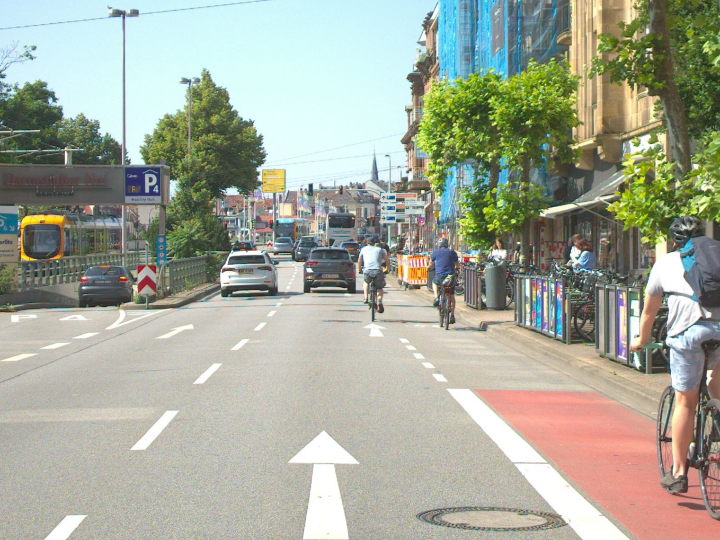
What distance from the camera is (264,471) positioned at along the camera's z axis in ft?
37.7

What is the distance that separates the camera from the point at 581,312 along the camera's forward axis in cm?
2445

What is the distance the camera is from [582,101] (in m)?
42.5

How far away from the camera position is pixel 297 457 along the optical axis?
12.2 m

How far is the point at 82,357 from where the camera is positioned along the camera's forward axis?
24677mm

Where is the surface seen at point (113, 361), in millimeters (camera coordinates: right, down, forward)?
(-3563, 1323, 23436)

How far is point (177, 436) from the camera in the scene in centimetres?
1381

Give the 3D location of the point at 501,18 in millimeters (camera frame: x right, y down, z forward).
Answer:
(5098, -9015, 58572)

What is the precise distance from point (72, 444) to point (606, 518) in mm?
5423

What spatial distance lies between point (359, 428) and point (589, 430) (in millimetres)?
2068

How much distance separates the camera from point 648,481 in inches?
446

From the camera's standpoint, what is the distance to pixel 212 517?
956 cm

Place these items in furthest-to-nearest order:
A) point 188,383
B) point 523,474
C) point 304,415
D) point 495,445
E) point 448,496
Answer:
point 188,383 > point 304,415 > point 495,445 > point 523,474 > point 448,496

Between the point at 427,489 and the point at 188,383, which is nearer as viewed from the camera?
the point at 427,489

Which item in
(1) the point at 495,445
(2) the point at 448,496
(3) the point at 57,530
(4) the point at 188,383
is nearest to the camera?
(3) the point at 57,530

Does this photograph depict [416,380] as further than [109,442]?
Yes

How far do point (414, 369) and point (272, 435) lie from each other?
7.66 m

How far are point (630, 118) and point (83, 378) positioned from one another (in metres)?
25.9

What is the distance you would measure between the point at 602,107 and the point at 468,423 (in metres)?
31.6

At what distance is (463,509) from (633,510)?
1.08m

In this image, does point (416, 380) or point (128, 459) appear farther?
point (416, 380)

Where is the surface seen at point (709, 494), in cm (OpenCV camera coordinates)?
(231, 147, 1075)

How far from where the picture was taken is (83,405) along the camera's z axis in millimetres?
16826
